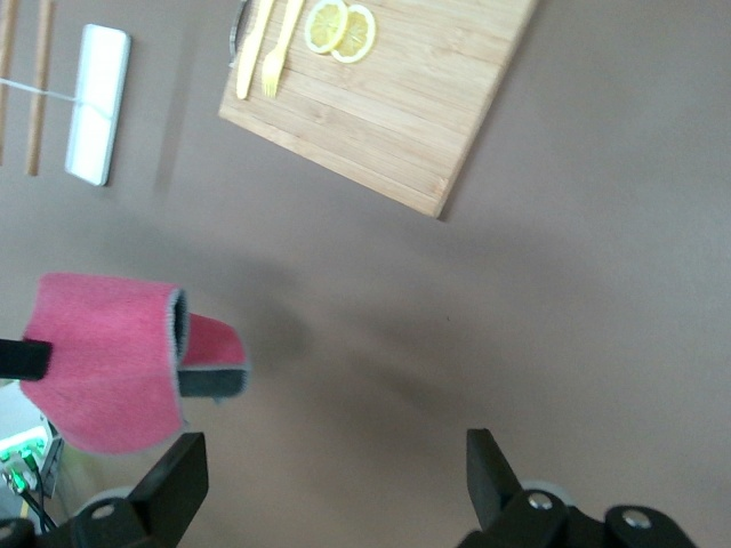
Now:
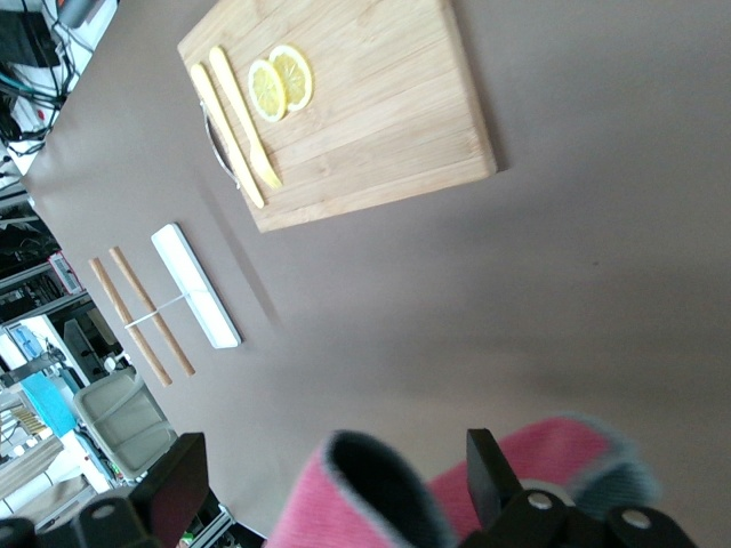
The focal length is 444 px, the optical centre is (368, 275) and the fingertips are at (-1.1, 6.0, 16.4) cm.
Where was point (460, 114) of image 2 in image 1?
[446, 165]
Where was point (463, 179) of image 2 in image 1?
[413, 205]
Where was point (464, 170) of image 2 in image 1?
[418, 200]
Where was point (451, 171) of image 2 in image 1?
[410, 194]
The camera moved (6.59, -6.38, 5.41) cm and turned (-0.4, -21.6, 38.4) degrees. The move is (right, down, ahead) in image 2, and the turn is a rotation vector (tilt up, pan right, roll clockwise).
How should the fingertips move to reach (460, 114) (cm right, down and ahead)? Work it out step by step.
Match in image 1: (446, 165)
Lens distortion: small
Corrected for the turn = (446, 165) rotated by (0.4, 21.6, -38.4) degrees = (523, 64)
Parallax in x = 523 − 460 = 63 px
Pixels from centre = 523 − 368 = 155 px
Depth = (focal length × move right − pixels from centre × move ahead) / parallax = (444 × 6.59 − 155 × 5.41) / 63 = (2925.96 − 838.55) / 63 = 2087.41 / 63 = 33.1 cm
Right of the camera ≈ 7.0 cm
Down from the camera ≈ -12.2 cm
From the fingertips = (right, down, depth) − fingertips = (7.0, -12.2, 33.1) − (-1.1, 6.0, 16.4) = (8.1, -18.2, 16.7) cm
If I closed now, would that point be between the fingertips? no
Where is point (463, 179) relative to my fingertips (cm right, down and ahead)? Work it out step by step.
Match in image 1: (413, 205)
Lens distortion: small
Corrected for the turn = (413, 205) rotated by (0.4, 21.6, -38.4) degrees = (521, 124)
Parallax in x = 521 − 463 = 58 px
Pixels from centre = 521 − 368 = 153 px
Depth = (focal length × move right − pixels from centre × move ahead) / parallax = (444 × 6.59 − 153 × 5.41) / 58 = (2925.96 − 827.73) / 58 = 2098.23 / 58 = 36.2 cm
Right of the camera = (x − centre x) × depth / focal length = (463 − 368) × 36.2 / 444 = 7.7 cm
Down from the camera = (y − centre y) × depth / focal length = (179 − 275) × 36.2 / 444 = -7.8 cm
From the fingertips = (right, down, depth) − fingertips = (7.7, -7.8, 36.2) − (-1.1, 6.0, 16.4) = (8.8, -13.8, 19.8) cm
If I closed now, would that point be between the fingertips? no
